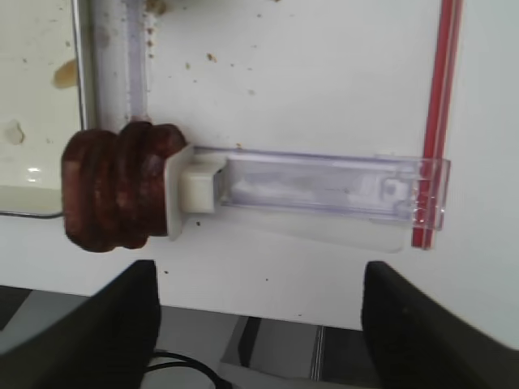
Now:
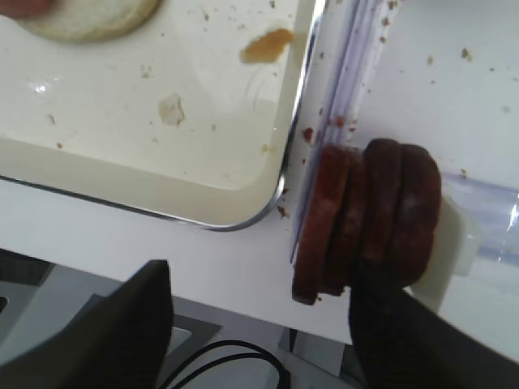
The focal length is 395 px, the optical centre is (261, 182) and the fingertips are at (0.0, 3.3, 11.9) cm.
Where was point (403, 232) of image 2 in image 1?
[145, 181]
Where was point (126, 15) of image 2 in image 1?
out of view
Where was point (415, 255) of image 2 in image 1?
[158, 198]
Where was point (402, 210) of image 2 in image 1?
[141, 166]
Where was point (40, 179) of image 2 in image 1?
out of view
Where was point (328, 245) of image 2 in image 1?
[84, 197]
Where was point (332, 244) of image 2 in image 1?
[89, 196]
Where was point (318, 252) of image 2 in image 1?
[72, 201]
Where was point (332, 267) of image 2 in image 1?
[99, 216]
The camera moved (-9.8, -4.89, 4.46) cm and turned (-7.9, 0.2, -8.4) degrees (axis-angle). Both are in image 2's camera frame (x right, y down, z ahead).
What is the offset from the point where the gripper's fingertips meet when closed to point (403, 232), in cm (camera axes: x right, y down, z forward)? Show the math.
Same point in image 1: (145, 181)
Lens distortion: small
Corrected for the turn = (145, 181) rotated by (7.9, -0.2, 8.4) degrees = (147, 109)
Parallax in x = 147 - 403 = -256 px
Pixels from centre = 147 - 261 = -114 px
Depth = (focal length * move right - pixels from centre * move ahead) / parallax = (395 * (-9.8) - (-114) * 4.46) / (-256) = (-3871 - (-508.44)) / (-256) = -3362.56 / (-256) = 13.1 cm
Right of the camera = (x - centre x) * depth / focal length = (403 - 261) * 13.1 / 395 = 4.7 cm
Down from the camera = (y - centre y) * depth / focal length = (232 - 182) * 13.1 / 395 = 1.7 cm
From the fingertips = (right, down, depth) - fingertips = (4.7, 1.7, 13.1) - (0.0, 3.3, 11.9) = (4.7, -1.6, 1.2) cm
Between the fingers? no
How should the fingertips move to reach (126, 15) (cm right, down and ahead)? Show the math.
Same point in image 1: out of view, so can't triangulate
Depth by eye ~ 16.1 cm
Right of the camera = (x - centre x) * depth / focal length = (126 - 261) * 16.1 / 395 = -5.5 cm
Down from the camera = (y - centre y) * depth / focal length = (15 - 182) * 16.1 / 395 = -6.8 cm
From the fingertips = (right, down, depth) - fingertips = (-5.5, -6.8, 16.1) - (0.0, 3.3, 11.9) = (-5.5, -10.1, 4.2) cm
Between the fingers? no
